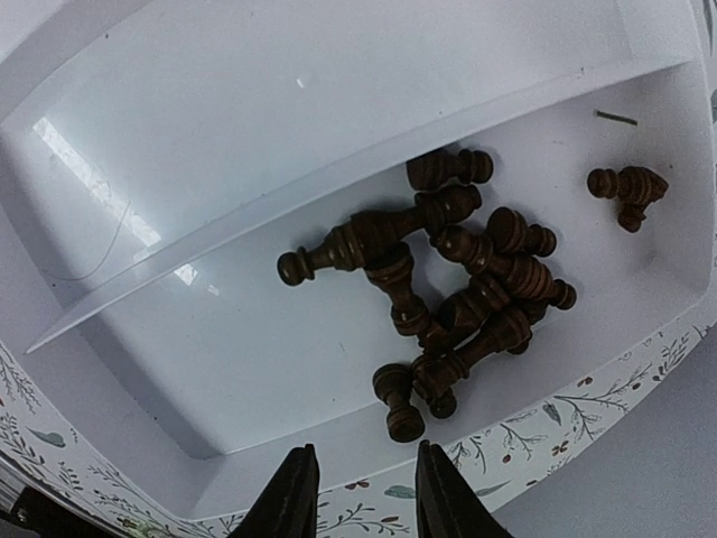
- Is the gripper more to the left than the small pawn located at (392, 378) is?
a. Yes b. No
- a
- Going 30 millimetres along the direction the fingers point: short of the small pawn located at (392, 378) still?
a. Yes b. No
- a
